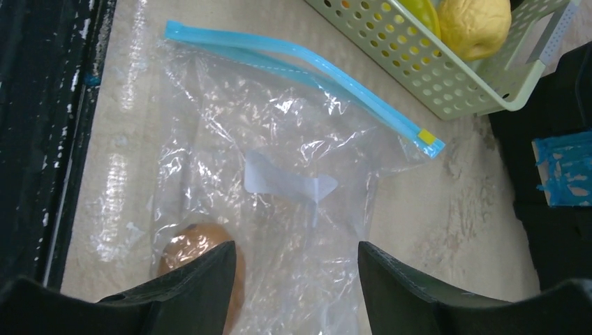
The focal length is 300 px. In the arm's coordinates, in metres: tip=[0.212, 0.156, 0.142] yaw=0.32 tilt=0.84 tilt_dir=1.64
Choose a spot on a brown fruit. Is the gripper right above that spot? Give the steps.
Brown fruit: at (196, 240)
Where the gripper would land: (257, 221)
Gap right in the image ~ -0.052 m
Gap up in the image ~ -0.012 m
Image right, in the arm's axes = (cos(yaw), sin(yaw)) = (cos(0.32), sin(0.32)) = (0.949, 0.315)
Image up, in the arm's axes = (-sin(yaw), cos(yaw)) = (-0.315, 0.949)
Move = gap right * image right + gap up * image up = -0.052 * (0.949, 0.315) + (-0.012) * (-0.315, 0.949) = (-0.046, -0.028) m
New position = tip + move = (0.212, 0.156) + (-0.046, -0.028) = (0.166, 0.128) m
Distance to move = sqrt((-0.046)**2 + (-0.028)**2) = 0.054 m
Lined up (within 0.02 m)? 0.054 >= 0.02, so no
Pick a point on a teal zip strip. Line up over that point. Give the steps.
Teal zip strip: at (179, 33)
Where the gripper would land: (257, 221)
Gap right in the image ~ -0.070 m
Gap up in the image ~ 0.159 m
Image right, in the arm's axes = (cos(yaw), sin(yaw)) = (cos(0.32), sin(0.32)) = (0.949, 0.315)
Image up, in the arm's axes = (-sin(yaw), cos(yaw)) = (-0.315, 0.949)
Move = gap right * image right + gap up * image up = -0.070 * (0.949, 0.315) + 0.159 * (-0.315, 0.949) = (-0.117, 0.129) m
New position = tip + move = (0.212, 0.156) + (-0.117, 0.129) = (0.095, 0.285) m
Distance to move = sqrt((-0.117)**2 + 0.129**2) = 0.174 m
Already lined up (within 0.02 m)? 0.174 >= 0.02, so no
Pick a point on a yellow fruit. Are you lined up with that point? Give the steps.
Yellow fruit: at (475, 20)
Where the gripper would land: (257, 221)
Gap right in the image ~ 0.193 m
Gap up in the image ~ 0.186 m
Image right, in the arm's axes = (cos(yaw), sin(yaw)) = (cos(0.32), sin(0.32)) = (0.949, 0.315)
Image up, in the arm's axes = (-sin(yaw), cos(yaw)) = (-0.315, 0.949)
Move = gap right * image right + gap up * image up = 0.193 * (0.949, 0.315) + 0.186 * (-0.315, 0.949) = (0.125, 0.237) m
New position = tip + move = (0.212, 0.156) + (0.125, 0.237) = (0.337, 0.393) m
Distance to move = sqrt(0.125**2 + 0.237**2) = 0.268 m
Lined up (within 0.02 m)? 0.268 >= 0.02, so no
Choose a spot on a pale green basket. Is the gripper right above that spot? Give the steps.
Pale green basket: at (486, 86)
Where the gripper would land: (257, 221)
Gap right in the image ~ 0.180 m
Gap up in the image ~ 0.114 m
Image right, in the arm's axes = (cos(yaw), sin(yaw)) = (cos(0.32), sin(0.32)) = (0.949, 0.315)
Image up, in the arm's axes = (-sin(yaw), cos(yaw)) = (-0.315, 0.949)
Move = gap right * image right + gap up * image up = 0.180 * (0.949, 0.315) + 0.114 * (-0.315, 0.949) = (0.135, 0.165) m
New position = tip + move = (0.212, 0.156) + (0.135, 0.165) = (0.347, 0.321) m
Distance to move = sqrt(0.135**2 + 0.165**2) = 0.213 m
Lined up (within 0.02 m)? 0.213 >= 0.02, so no
